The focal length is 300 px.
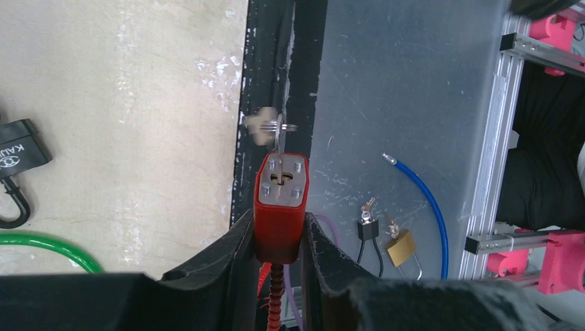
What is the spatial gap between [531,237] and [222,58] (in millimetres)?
779

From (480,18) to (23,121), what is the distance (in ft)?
2.35

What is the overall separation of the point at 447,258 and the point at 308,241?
1.988 ft

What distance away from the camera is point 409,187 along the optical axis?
0.54m

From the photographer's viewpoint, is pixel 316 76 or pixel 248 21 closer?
pixel 248 21

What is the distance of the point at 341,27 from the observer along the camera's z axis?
0.44m

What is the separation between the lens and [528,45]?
1.943 feet

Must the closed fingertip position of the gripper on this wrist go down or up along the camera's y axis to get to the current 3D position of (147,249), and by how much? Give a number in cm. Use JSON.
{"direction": "down", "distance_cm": 8.1}

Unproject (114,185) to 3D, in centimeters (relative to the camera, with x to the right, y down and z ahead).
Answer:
(-22.0, 2.1, 35.5)

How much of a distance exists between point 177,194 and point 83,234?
114 millimetres

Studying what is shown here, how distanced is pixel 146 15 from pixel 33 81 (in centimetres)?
13.9

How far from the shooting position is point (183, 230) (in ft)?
1.30

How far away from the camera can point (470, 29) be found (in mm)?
549

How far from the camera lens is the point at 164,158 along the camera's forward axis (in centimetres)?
37.3

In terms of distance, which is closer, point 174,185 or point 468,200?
point 174,185

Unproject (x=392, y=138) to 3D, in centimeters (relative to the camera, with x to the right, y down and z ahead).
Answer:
(16.3, -5.1, 50.8)

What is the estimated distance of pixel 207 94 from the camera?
1.259ft

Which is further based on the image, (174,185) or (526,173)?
(526,173)

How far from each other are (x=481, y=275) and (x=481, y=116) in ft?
1.18

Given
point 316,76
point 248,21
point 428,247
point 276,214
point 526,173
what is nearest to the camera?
point 276,214

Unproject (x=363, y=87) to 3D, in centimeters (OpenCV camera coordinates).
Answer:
(10.5, -12.8, 47.0)

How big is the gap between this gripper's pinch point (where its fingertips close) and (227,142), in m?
0.28

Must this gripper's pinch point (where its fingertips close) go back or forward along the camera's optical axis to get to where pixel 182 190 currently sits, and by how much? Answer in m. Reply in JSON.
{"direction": "forward", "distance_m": 0.240}

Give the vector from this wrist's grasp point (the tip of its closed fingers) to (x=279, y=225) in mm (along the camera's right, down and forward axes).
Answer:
(2, -5, -46)

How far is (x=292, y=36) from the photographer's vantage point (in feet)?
1.35

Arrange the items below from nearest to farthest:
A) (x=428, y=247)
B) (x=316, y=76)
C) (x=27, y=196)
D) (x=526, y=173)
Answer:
(x=27, y=196)
(x=316, y=76)
(x=428, y=247)
(x=526, y=173)

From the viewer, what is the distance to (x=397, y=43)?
0.49 metres
